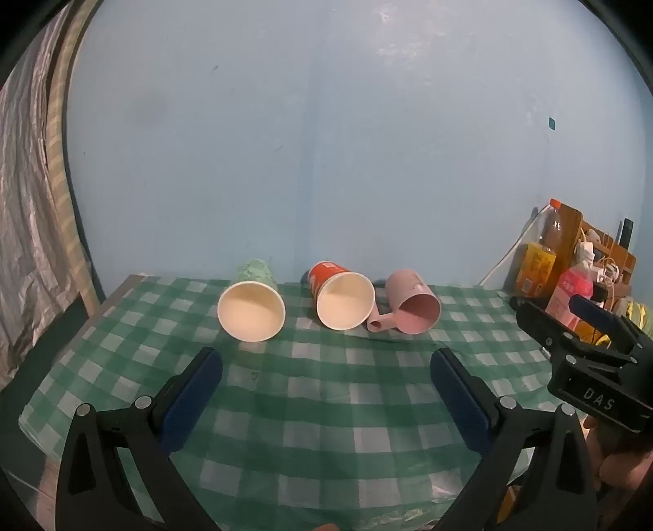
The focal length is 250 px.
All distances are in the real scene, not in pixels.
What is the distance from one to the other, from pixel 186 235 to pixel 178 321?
0.549ft

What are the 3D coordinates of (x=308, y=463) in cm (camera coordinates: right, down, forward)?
(-1.5, 16.9, 17.8)

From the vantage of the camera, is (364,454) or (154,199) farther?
(154,199)

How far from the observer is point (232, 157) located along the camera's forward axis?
1.171ft

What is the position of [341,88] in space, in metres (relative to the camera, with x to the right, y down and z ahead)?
(0.027, -0.300, 0.322)

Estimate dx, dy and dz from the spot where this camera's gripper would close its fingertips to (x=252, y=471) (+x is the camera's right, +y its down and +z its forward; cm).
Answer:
(-6.2, 13.6, 3.1)

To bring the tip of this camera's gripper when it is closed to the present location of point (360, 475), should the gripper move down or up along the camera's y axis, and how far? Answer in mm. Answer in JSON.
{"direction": "down", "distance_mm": 145}

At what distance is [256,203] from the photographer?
1.307ft

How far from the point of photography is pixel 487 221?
17.83 inches

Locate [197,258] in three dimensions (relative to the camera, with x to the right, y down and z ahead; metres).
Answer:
(-0.239, -0.031, 0.427)

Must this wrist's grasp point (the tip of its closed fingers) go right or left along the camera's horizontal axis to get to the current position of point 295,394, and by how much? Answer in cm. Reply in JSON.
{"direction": "left", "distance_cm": 3.2}

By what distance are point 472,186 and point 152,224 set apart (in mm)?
626

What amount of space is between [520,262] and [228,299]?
26.27 inches

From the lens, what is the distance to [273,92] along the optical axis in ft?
1.03

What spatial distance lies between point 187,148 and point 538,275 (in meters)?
0.78

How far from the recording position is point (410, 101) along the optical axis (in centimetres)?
33.5

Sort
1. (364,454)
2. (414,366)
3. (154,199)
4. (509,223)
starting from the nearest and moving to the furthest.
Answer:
(364,454)
(414,366)
(154,199)
(509,223)

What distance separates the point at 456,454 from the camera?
183 mm

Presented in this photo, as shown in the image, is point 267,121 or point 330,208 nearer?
point 267,121

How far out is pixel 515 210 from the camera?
0.45 meters

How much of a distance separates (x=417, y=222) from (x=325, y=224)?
17.4cm

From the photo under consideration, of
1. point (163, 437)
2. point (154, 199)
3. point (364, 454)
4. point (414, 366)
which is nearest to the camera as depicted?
point (163, 437)

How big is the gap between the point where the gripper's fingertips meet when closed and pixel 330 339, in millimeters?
217

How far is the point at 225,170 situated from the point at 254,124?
9.0 cm

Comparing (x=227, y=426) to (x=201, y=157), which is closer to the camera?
(x=227, y=426)

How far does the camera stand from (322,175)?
15.32 inches

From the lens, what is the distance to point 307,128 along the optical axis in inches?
13.76
